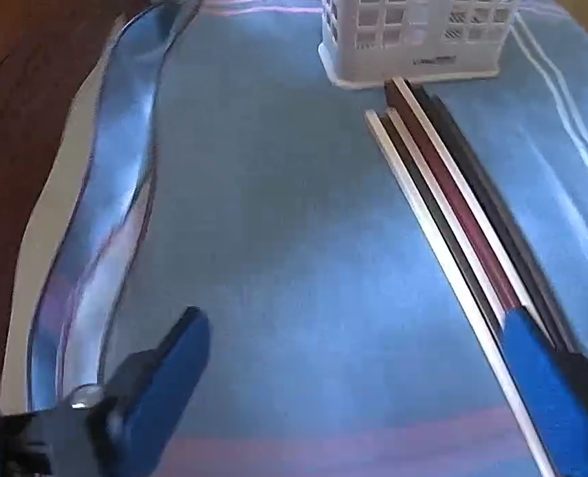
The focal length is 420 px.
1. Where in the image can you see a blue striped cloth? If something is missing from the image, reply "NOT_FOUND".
270,205
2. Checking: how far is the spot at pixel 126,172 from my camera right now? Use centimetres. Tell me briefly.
I'd estimate 22.1cm.
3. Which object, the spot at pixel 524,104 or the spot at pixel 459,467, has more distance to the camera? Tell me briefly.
That would be the spot at pixel 524,104.
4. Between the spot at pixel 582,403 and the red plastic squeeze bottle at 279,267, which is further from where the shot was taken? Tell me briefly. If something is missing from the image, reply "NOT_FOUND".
NOT_FOUND
